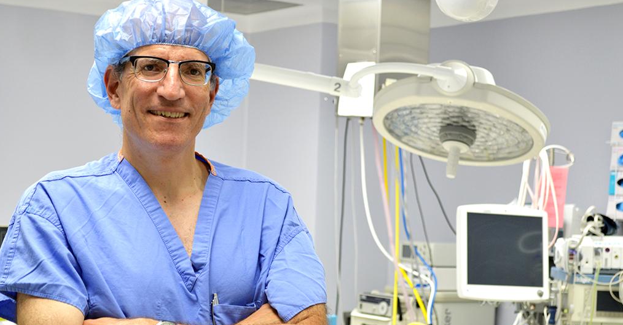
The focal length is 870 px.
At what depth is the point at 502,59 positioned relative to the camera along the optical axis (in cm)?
524

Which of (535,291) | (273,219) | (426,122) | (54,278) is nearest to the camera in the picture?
(54,278)

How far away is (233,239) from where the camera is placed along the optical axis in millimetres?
1465

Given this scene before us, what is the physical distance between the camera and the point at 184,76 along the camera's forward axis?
4.64ft

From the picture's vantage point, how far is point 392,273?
586cm

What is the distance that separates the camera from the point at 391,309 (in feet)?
14.3

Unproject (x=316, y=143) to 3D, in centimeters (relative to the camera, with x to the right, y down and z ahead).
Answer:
(3, -12, 559)

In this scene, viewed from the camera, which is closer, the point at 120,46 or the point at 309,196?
the point at 120,46

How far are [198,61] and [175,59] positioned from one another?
0.04 meters

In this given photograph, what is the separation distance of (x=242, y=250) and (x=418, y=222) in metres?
4.33

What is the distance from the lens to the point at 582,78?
15.7ft

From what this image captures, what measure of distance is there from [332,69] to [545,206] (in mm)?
2195

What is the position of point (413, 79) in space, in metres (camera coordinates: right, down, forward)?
(0.19, -0.16, 1.66)

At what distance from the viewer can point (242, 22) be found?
19.9ft

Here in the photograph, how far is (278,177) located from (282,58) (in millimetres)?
803

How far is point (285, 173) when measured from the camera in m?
5.84

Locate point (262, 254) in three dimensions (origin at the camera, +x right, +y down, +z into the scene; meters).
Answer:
(-0.08, 0.16, 1.48)

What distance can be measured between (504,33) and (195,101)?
4.10m

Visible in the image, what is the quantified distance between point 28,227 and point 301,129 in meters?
4.41

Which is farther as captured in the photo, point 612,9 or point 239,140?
point 239,140

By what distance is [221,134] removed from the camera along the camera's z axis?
602 cm

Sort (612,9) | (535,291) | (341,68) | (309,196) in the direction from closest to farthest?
(341,68) < (535,291) < (612,9) < (309,196)

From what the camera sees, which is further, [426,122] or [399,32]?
[399,32]
